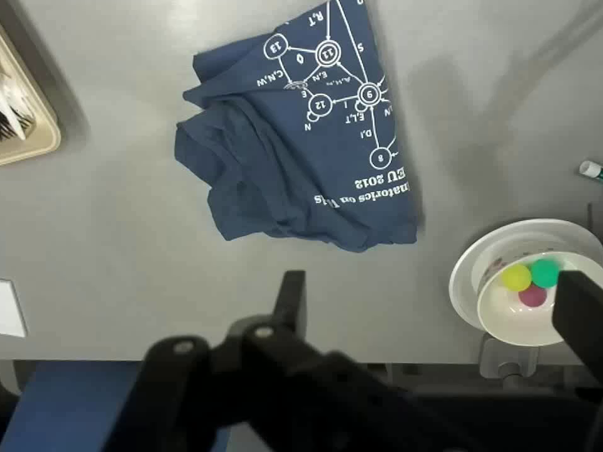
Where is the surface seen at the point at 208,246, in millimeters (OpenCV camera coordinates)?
(-138, 31, 707)

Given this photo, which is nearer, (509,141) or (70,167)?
(509,141)

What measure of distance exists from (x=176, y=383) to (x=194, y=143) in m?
0.53

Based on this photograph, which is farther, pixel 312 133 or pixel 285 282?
pixel 312 133

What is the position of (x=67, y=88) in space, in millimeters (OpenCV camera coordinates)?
(-287, -170, 596)

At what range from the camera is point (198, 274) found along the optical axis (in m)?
0.74

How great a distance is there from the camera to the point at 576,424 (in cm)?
8.3

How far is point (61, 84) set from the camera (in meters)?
0.59

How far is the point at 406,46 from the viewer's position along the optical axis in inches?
20.39

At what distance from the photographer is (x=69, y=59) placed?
0.58m

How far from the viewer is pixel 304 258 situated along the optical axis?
2.299 feet

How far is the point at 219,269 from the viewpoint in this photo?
0.73m

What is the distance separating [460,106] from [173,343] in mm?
521

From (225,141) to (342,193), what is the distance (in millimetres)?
158

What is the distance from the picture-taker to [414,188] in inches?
24.21

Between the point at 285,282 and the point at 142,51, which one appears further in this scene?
the point at 142,51

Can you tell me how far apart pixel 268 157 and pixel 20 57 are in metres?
0.32

